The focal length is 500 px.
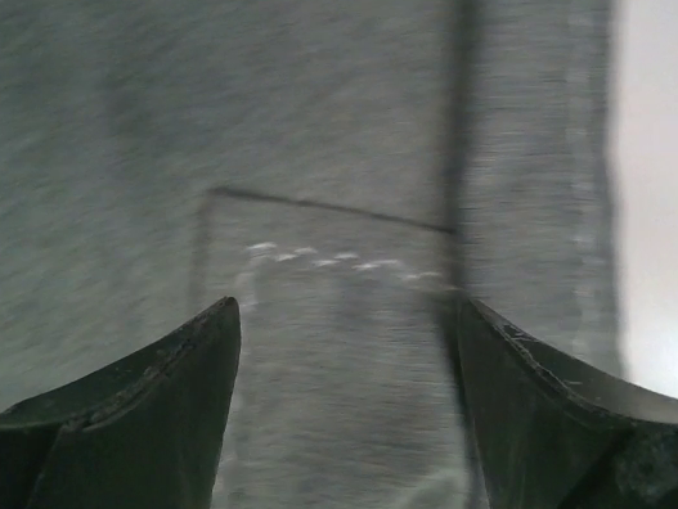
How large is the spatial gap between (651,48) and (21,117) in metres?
0.26

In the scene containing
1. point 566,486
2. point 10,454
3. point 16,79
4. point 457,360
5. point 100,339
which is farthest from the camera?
point 457,360

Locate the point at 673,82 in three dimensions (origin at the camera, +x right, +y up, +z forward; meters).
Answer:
(0.150, 0.077, 0.217)

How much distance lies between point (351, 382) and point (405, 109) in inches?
4.71

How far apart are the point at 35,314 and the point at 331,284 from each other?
0.380 ft

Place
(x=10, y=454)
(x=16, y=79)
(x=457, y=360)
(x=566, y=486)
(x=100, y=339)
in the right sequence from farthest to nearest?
1. (x=457, y=360)
2. (x=100, y=339)
3. (x=16, y=79)
4. (x=566, y=486)
5. (x=10, y=454)

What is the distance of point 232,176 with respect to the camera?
0.20 metres

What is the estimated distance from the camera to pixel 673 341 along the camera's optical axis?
247mm

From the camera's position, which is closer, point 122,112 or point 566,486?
point 566,486

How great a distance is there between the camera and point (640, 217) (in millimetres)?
229

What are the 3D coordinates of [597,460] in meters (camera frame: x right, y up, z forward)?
(0.035, -0.028, 0.065)

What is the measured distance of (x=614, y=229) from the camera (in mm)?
228

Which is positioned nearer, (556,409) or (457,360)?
(556,409)

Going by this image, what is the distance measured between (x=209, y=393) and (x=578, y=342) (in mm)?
189

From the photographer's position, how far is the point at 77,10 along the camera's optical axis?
0.576 feet

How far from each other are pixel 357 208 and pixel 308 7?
0.08 meters

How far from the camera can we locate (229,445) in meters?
0.22

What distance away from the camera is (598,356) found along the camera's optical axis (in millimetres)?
242

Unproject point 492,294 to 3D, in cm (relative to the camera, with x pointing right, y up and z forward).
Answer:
(7.0, -1.8, 22.5)

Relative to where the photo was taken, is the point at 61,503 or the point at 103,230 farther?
the point at 103,230

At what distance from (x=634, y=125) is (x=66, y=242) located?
0.24 meters

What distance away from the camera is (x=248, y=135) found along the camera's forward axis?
0.636ft

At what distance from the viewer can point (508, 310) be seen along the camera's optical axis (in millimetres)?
228
